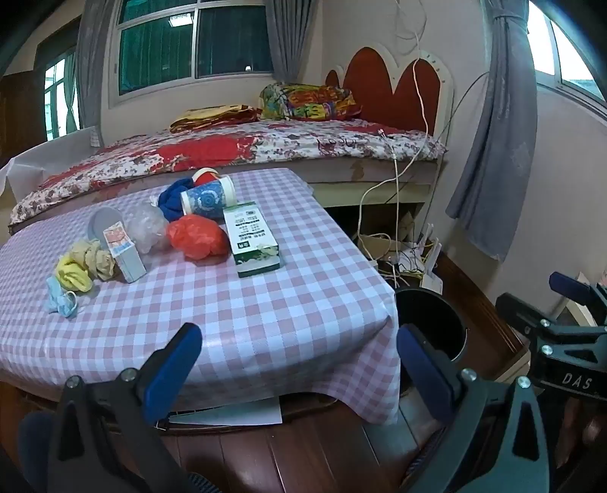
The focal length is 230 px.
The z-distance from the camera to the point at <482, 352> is 60.6 cm.
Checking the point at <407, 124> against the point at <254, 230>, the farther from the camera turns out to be the point at <407, 124>.
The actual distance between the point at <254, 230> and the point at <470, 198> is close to 76.6 cm.
